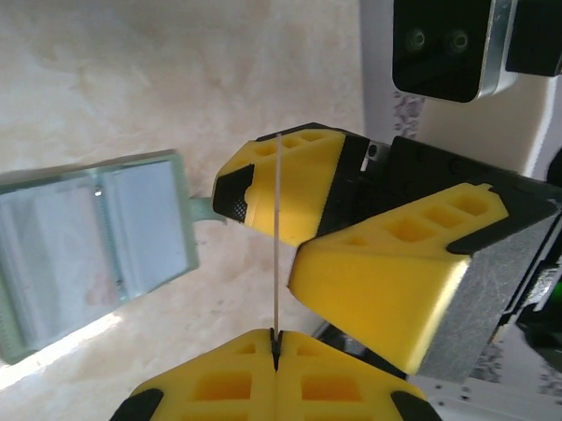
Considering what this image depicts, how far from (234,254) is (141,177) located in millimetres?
142

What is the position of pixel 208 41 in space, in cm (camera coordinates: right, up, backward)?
(-6.6, 15.5, -33.7)

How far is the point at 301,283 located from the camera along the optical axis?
0.308 feet

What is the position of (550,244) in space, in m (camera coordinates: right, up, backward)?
(0.086, -0.011, -0.118)

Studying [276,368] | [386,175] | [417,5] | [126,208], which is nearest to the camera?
[276,368]

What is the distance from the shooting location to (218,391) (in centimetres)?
7.2

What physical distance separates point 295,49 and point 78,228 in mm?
346

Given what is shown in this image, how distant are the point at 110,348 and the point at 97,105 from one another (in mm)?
177

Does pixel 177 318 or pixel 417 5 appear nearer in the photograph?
pixel 417 5

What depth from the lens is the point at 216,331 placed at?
36.8 cm

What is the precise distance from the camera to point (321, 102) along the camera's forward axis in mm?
531

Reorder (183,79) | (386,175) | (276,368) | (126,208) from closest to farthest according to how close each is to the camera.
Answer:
(276,368)
(386,175)
(126,208)
(183,79)

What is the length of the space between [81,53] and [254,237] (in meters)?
0.242

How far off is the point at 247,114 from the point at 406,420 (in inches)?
14.39

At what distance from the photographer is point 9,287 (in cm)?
20.4

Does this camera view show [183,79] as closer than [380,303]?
No

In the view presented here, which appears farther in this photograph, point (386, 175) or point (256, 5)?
point (256, 5)

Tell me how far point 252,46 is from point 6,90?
0.248 meters

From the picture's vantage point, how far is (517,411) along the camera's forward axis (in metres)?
0.382

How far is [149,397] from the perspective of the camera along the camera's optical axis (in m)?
0.060

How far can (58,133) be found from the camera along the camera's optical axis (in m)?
0.231

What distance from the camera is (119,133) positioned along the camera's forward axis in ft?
0.874

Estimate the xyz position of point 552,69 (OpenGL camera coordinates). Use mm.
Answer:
(90, 47, -123)
